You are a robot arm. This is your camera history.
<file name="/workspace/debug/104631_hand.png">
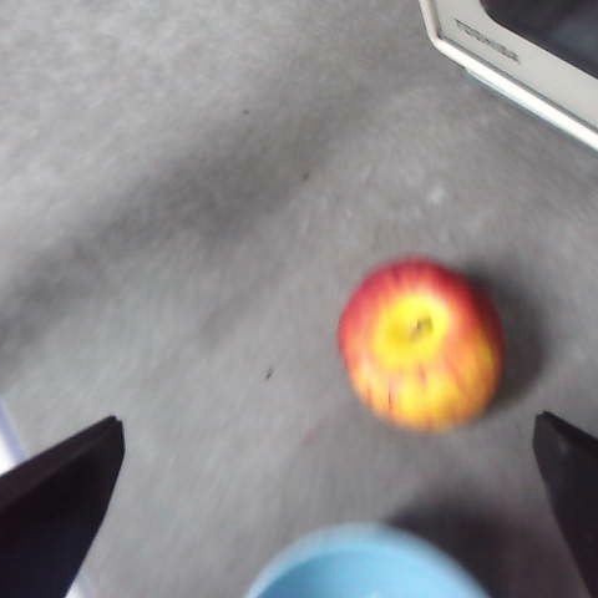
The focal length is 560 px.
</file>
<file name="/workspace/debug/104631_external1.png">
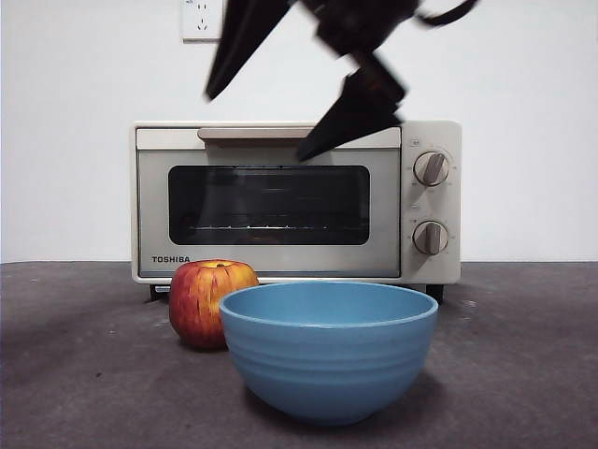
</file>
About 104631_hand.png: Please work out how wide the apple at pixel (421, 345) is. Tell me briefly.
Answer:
About 7.2 cm across.
